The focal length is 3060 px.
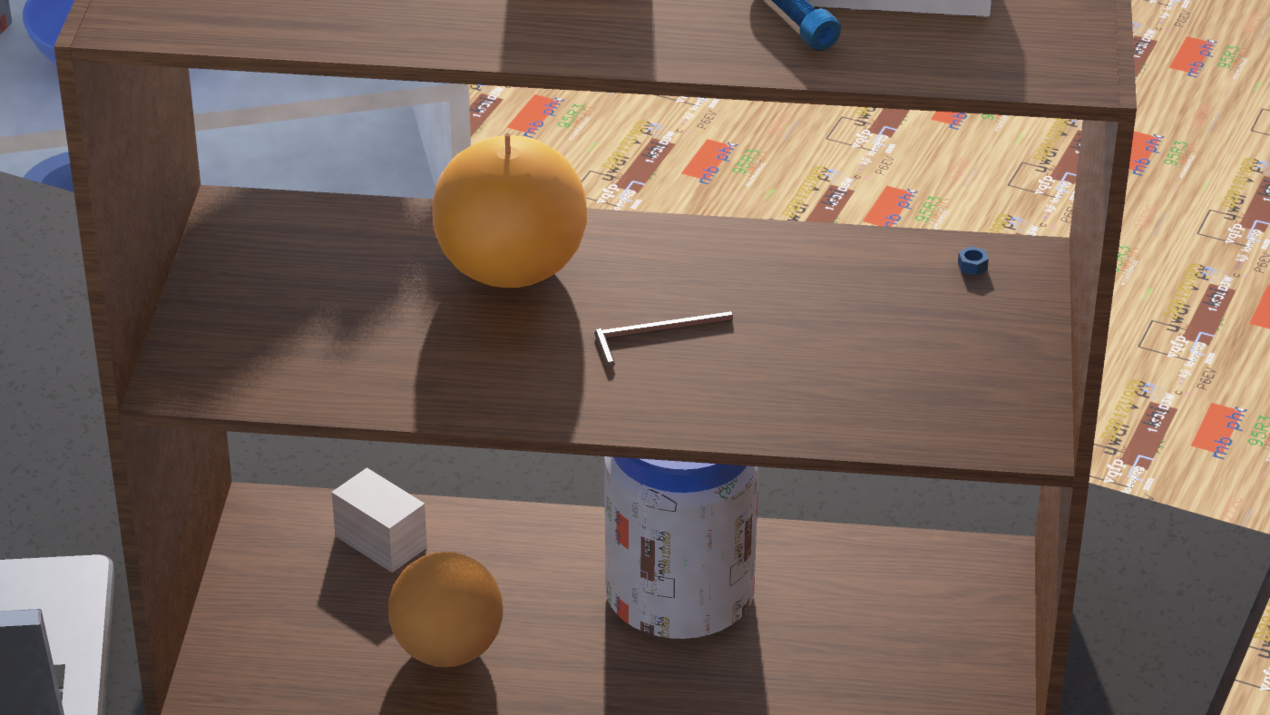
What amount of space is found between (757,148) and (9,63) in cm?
109.6

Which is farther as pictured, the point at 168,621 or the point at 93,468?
the point at 93,468

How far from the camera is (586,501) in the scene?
1627 millimetres

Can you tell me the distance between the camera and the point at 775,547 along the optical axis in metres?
1.589

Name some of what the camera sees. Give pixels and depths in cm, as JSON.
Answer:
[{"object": "jar", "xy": [679, 544], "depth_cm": 148.8}, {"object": "block", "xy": [379, 520], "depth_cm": 155.9}]

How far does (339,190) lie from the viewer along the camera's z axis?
106.50 inches

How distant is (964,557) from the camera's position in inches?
62.36

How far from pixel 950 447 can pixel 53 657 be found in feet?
1.542

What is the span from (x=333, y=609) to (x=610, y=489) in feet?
0.536

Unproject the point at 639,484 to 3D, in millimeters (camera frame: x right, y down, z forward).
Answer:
(2, 62, 1479)

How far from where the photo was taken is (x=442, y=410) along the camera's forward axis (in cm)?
137.2

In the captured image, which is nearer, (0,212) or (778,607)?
(778,607)

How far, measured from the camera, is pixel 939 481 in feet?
5.383

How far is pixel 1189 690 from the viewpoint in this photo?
1.518 m

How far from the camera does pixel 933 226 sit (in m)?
3.301

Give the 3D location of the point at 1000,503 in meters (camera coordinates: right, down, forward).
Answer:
(0.194, 0.077, 1.627)

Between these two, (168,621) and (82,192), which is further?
(168,621)

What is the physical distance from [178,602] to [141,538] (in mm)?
94
